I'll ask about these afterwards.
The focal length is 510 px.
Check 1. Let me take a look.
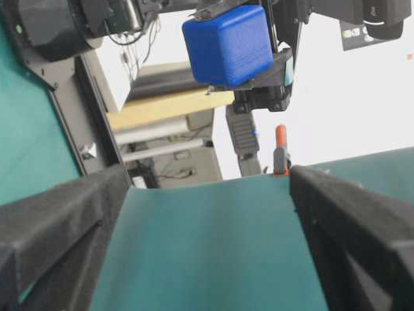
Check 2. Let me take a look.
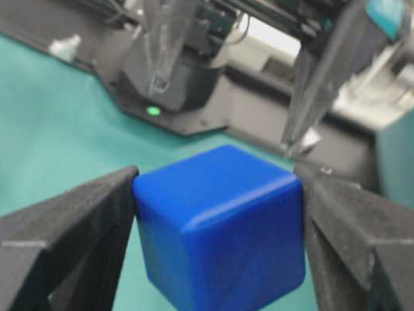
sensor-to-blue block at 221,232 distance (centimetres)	13.4
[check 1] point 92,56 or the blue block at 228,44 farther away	point 92,56
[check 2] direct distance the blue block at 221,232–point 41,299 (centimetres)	5.5
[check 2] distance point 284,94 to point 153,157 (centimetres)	26.2
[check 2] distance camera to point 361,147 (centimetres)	79.4
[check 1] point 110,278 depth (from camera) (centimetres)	75.1
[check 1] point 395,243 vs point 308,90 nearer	point 395,243
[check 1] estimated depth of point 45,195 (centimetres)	12.1
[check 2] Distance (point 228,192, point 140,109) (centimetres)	48.7
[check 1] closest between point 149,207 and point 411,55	point 149,207
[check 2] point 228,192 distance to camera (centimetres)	14.2
